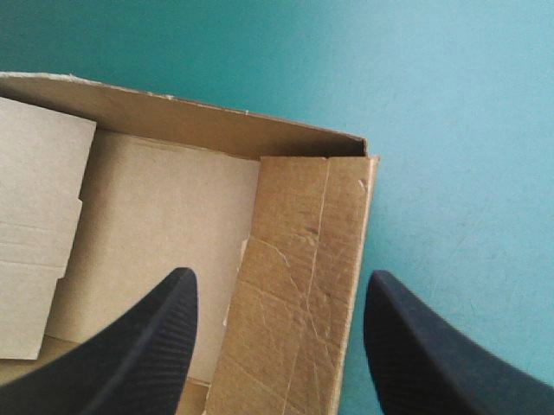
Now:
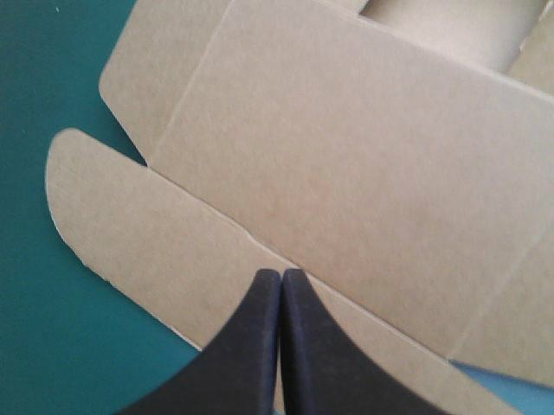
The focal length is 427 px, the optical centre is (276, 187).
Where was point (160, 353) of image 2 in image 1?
out of view
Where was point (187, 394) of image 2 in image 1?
on the gripper
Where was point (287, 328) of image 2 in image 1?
on the gripper
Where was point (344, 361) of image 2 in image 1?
on the gripper
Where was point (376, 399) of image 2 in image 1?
on the gripper
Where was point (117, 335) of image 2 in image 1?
out of view
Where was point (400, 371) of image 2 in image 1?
out of view
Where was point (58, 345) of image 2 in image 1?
out of view
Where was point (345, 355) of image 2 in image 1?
on the gripper
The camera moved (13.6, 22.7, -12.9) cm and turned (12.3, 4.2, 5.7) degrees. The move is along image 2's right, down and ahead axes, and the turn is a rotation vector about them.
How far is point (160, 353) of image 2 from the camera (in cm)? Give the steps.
Same point in image 1: out of view, so can't triangulate
Depth ≈ 33.5 cm
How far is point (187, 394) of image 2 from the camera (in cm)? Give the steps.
Same point in image 1: it moves with the camera, so can't triangulate
Depth ≈ 6.3 cm
